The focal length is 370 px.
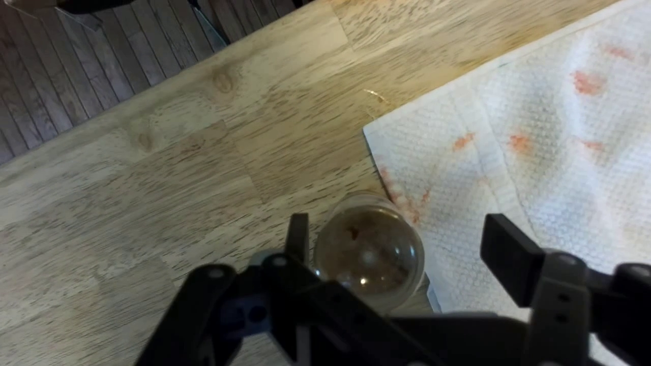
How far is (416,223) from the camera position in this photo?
0.246 m

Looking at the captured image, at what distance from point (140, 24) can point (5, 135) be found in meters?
0.608

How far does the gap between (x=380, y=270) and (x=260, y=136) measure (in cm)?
14.7

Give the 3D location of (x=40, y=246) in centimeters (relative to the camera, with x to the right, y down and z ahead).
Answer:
(-20.9, 4.4, 27.1)

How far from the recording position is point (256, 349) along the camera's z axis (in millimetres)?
264

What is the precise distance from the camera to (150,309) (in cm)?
26.8

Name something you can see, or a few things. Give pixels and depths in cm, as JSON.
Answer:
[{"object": "towel", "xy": [549, 168], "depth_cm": 23.6}]

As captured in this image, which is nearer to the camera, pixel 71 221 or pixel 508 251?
pixel 508 251

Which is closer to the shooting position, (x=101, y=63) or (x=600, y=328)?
(x=600, y=328)

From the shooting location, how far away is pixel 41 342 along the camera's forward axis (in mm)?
275

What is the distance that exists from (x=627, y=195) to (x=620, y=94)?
0.063 metres

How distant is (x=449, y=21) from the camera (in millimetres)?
239

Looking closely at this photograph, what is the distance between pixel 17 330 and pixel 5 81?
4.642 feet

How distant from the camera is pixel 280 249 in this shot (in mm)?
257

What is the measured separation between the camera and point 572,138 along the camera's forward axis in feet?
0.769

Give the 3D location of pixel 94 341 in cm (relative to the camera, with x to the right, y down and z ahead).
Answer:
(-17.1, 11.4, 27.2)

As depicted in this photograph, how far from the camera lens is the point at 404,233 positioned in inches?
5.52

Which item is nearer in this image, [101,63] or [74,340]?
[74,340]
